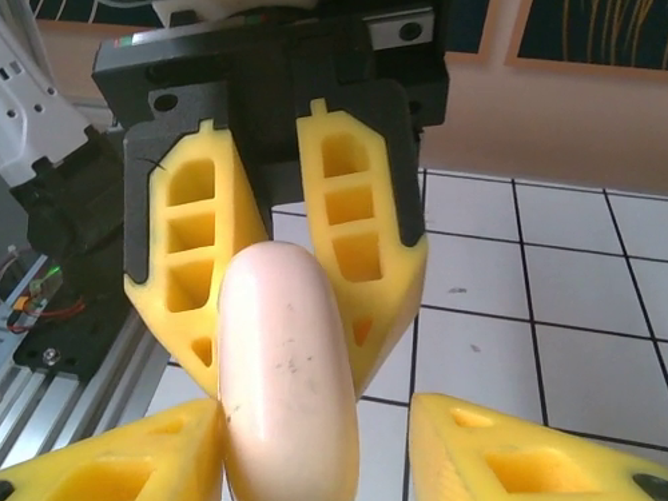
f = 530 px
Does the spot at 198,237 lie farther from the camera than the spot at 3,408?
Nope.
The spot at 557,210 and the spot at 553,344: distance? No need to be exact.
roughly 18 centimeters
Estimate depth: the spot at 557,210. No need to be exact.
About 58 centimeters from the camera.
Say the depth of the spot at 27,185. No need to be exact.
Roughly 36 centimeters.
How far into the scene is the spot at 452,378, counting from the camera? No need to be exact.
I'd estimate 43 centimeters.
